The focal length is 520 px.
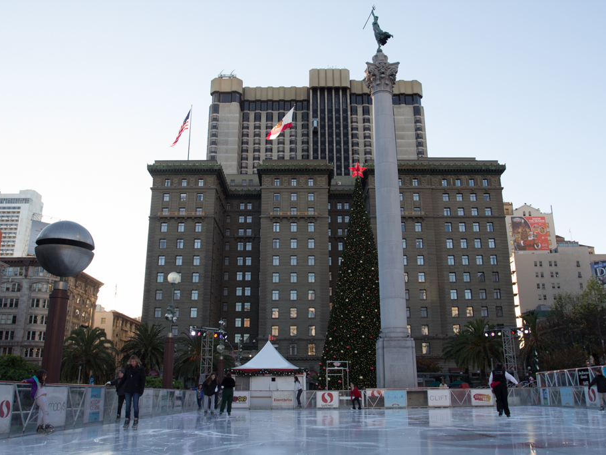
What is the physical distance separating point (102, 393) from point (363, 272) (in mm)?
29155

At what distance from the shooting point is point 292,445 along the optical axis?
992 centimetres

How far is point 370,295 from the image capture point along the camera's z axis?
41.6m

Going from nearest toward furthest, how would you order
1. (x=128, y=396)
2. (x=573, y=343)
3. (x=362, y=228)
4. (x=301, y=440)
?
(x=301, y=440)
(x=128, y=396)
(x=362, y=228)
(x=573, y=343)

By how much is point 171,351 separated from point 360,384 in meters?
17.1

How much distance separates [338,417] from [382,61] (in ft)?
94.1

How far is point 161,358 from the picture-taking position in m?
62.1

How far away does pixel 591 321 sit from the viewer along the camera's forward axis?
72680 mm

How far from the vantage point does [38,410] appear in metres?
12.3

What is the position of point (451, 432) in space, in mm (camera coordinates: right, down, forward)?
(3448, 4759, 12083)

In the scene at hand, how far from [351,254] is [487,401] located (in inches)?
664

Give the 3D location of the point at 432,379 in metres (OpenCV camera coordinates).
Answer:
(17.47, 20.51, 70.38)

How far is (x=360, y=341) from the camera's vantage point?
39236 millimetres

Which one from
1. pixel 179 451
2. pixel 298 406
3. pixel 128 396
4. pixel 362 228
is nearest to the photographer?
pixel 179 451

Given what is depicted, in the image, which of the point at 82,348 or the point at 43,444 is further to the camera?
the point at 82,348

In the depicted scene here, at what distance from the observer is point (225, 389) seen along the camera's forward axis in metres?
21.0

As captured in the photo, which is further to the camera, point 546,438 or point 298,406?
point 298,406

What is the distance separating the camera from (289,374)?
135ft

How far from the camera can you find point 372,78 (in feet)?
132

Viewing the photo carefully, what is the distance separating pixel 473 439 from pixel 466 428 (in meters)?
3.39

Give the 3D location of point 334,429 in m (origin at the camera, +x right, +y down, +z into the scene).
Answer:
(0.84, 5.42, 13.99)

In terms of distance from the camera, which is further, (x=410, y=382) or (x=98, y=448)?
(x=410, y=382)

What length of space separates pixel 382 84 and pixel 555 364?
4108 cm
